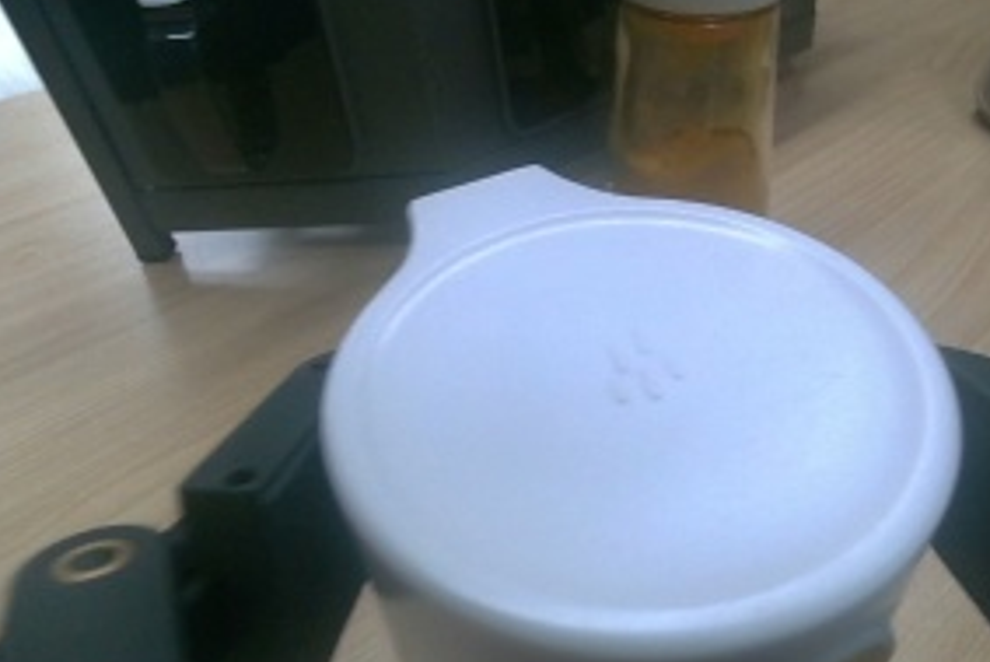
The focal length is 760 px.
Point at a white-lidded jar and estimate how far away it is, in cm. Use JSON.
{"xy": [641, 415], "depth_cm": 7.2}
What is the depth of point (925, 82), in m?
0.409
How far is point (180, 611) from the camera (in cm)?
6.1
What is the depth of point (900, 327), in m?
0.080
